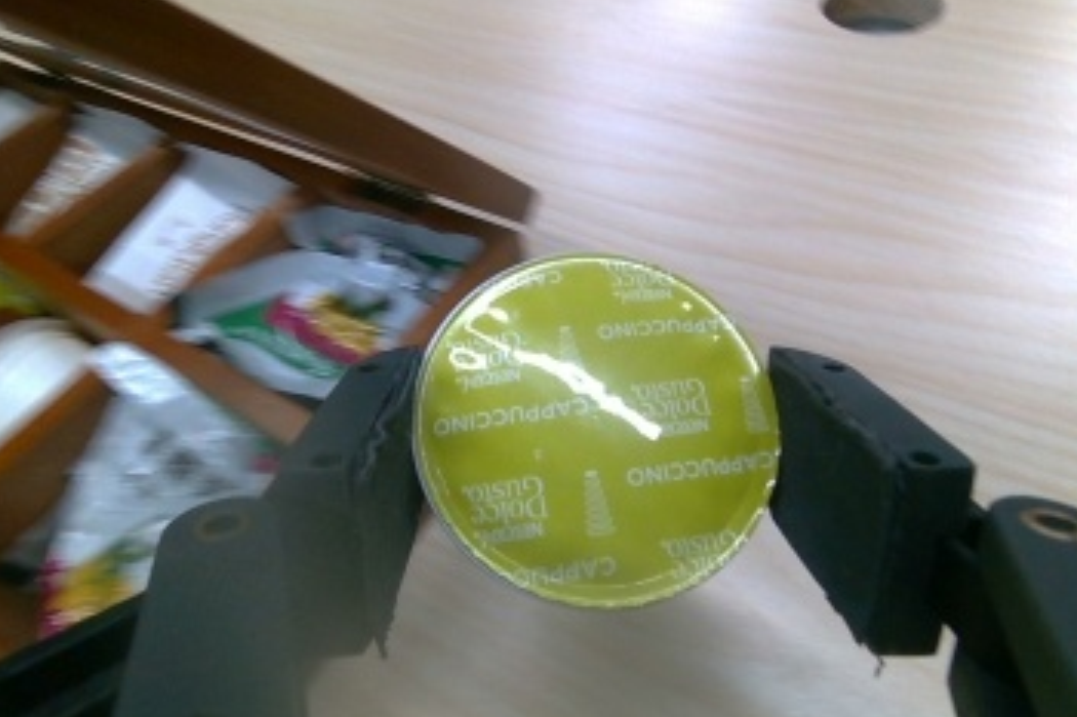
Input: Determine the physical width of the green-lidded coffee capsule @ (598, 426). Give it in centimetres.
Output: Approximately 4.5 centimetres
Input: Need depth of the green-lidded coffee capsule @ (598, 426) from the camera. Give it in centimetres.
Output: Approximately 8.3 centimetres
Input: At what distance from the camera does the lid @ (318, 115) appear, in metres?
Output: Approximately 0.112 metres
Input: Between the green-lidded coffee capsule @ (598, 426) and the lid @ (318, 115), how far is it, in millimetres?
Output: Approximately 72 millimetres
